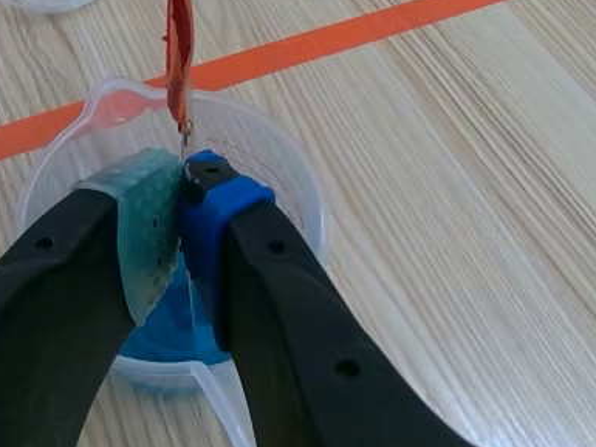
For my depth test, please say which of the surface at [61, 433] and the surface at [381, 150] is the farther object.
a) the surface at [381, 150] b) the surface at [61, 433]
a
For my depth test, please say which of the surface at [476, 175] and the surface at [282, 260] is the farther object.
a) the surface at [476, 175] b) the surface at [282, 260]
a
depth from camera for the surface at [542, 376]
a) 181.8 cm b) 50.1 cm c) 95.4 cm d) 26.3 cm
d
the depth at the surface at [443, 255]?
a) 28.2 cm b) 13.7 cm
a
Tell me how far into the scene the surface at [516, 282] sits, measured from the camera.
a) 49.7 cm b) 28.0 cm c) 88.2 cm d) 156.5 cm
b
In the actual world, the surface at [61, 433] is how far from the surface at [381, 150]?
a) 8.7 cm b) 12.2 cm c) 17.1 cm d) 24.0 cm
d
